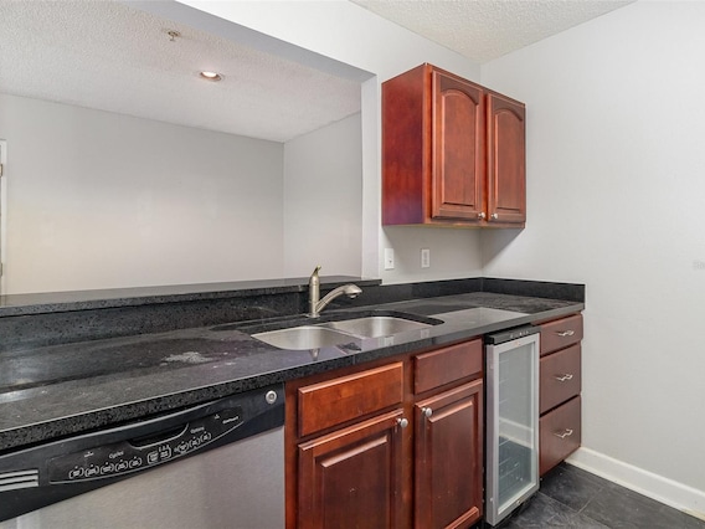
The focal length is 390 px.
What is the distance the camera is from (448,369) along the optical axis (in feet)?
4.88

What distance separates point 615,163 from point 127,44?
9.26ft

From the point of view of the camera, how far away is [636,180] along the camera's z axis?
2060mm

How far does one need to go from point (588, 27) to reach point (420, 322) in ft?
6.20

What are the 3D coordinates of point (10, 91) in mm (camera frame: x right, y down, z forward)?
(-2671, -1352, 2985)

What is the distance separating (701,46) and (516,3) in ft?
2.79

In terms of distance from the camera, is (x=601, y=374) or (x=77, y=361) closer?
(x=77, y=361)

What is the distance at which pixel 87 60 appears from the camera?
248 centimetres

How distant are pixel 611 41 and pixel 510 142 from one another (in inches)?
26.9

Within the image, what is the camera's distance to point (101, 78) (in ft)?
9.07

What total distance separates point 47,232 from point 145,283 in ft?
2.90

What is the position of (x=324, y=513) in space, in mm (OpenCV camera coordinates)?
(-82, 721, 1138)

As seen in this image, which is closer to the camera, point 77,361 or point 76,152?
point 77,361

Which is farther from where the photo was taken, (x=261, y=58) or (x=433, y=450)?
(x=261, y=58)

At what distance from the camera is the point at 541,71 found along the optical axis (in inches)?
94.9

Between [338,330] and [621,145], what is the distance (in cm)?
177

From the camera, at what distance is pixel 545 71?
2.39 m

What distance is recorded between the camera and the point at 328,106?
11.0ft

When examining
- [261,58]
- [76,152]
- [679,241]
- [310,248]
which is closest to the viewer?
[679,241]

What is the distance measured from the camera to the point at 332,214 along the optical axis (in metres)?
3.91

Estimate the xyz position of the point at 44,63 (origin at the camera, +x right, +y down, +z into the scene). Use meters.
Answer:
(-2.02, -1.31, 2.51)

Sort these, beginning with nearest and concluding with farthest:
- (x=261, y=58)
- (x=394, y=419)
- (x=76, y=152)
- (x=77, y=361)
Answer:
(x=77, y=361)
(x=394, y=419)
(x=261, y=58)
(x=76, y=152)

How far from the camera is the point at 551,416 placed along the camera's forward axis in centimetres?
202
